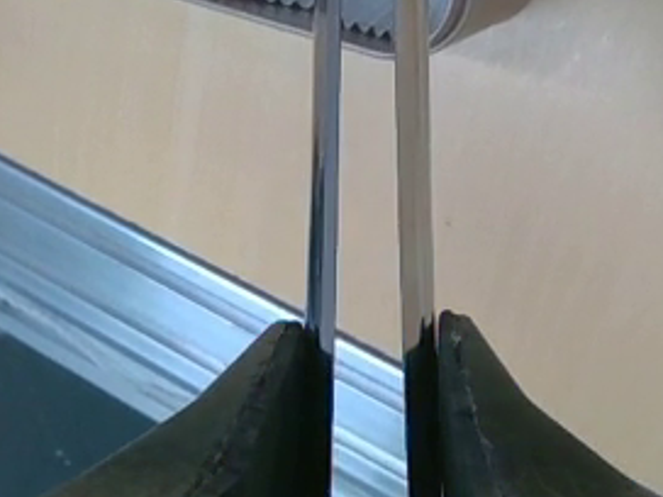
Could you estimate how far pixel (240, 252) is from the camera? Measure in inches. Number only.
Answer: 15.1
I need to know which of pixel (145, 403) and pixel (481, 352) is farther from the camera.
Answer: pixel (145, 403)
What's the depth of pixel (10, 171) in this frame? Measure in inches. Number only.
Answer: 17.2
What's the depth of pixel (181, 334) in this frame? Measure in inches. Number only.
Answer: 16.5
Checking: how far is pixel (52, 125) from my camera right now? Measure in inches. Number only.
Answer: 16.3
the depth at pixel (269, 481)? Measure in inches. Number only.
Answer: 4.2
